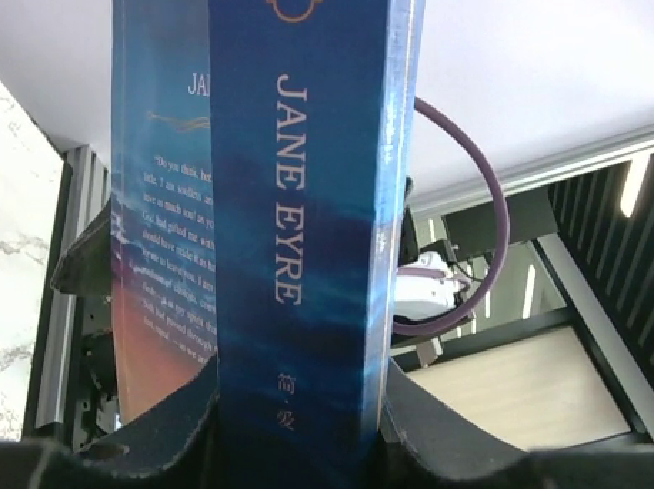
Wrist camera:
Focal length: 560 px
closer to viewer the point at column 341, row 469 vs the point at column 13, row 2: point at column 341, row 469
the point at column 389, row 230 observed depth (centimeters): 7.3
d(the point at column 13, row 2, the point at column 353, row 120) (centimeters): 64.2
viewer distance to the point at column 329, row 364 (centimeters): 7.5
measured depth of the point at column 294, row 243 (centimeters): 7.1
